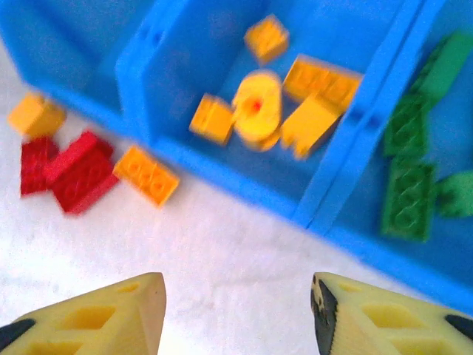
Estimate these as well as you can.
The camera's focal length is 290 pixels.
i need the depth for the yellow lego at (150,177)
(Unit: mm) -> 273
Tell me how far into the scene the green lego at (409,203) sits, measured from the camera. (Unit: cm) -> 22.9
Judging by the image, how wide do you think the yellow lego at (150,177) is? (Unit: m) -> 0.031
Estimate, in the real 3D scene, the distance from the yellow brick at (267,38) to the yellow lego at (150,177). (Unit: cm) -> 17.8
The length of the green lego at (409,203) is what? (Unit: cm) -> 6.2
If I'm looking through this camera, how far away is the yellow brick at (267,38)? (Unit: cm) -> 28.9
